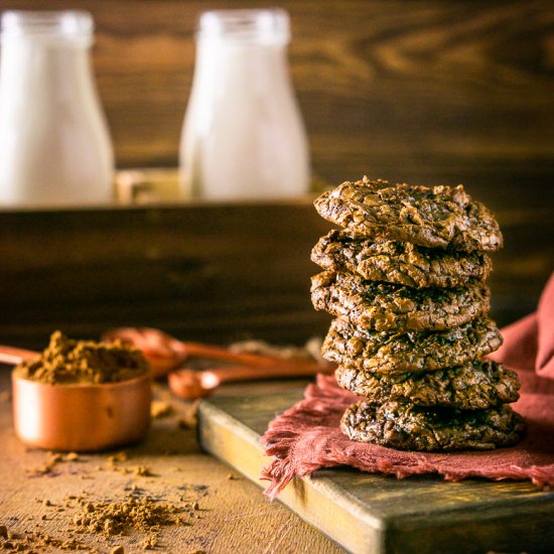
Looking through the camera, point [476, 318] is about 67.3cm away.
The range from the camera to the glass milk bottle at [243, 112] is 94.5cm.
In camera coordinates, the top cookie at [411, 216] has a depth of 64.8cm.
